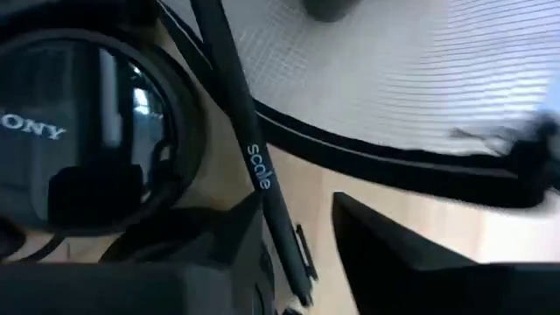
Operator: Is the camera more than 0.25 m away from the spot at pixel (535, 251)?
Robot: No
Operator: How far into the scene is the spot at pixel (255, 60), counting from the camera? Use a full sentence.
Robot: Looking through the camera, the spot at pixel (255, 60) is about 0.12 m away.
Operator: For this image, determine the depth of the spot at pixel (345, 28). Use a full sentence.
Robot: The camera is separated from the spot at pixel (345, 28) by 0.13 m.
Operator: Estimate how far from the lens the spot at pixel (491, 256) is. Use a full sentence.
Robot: The distance between the lens and the spot at pixel (491, 256) is 0.16 m.
